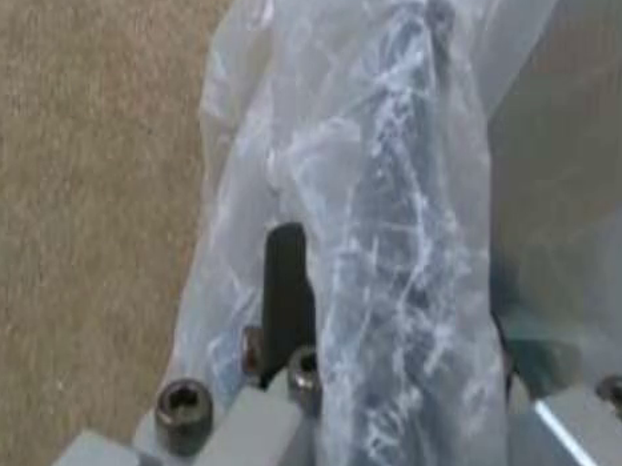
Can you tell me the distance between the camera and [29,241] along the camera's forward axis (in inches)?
15.10

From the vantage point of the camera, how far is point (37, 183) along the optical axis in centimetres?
39.3

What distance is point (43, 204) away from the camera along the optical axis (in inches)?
15.39

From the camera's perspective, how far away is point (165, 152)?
1.370 ft

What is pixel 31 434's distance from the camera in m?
0.36

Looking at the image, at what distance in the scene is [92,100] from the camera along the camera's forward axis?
1.358 feet

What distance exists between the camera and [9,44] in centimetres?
41.0

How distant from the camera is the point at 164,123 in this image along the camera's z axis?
42.2cm

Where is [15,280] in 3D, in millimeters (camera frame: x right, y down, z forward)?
(-173, 21, 376)

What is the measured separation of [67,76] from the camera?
41.4cm

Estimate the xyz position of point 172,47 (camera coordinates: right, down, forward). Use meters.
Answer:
(-0.093, -0.095, 0.437)

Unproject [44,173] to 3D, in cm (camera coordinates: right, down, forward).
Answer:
(-16.4, -2.8, 39.6)
